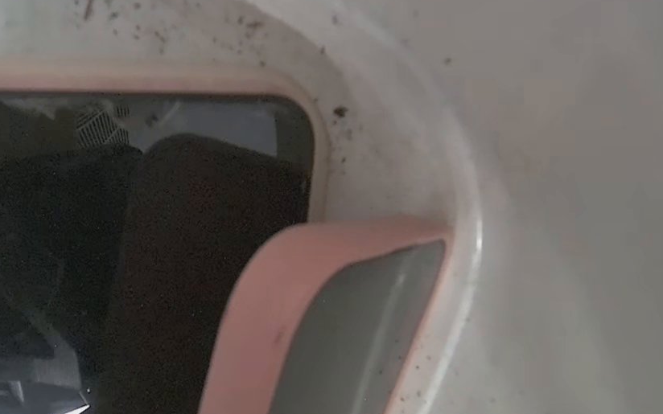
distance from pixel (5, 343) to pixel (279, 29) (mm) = 73
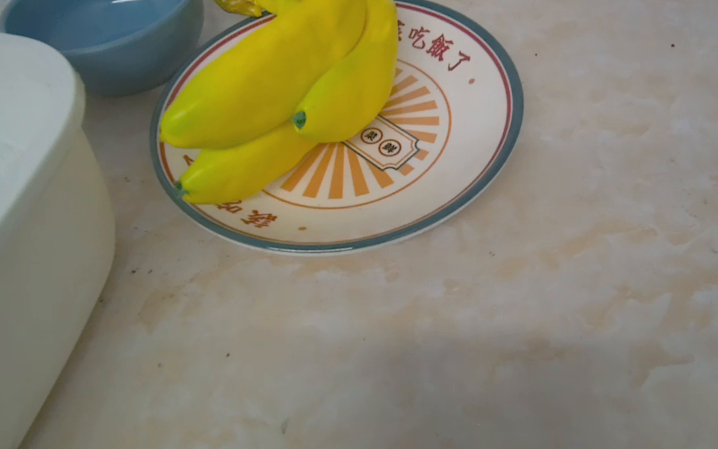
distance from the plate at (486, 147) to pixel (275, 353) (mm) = 133
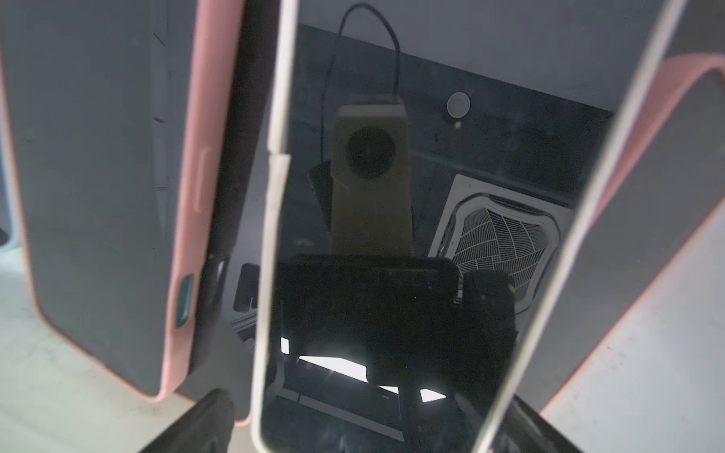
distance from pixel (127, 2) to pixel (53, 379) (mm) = 186
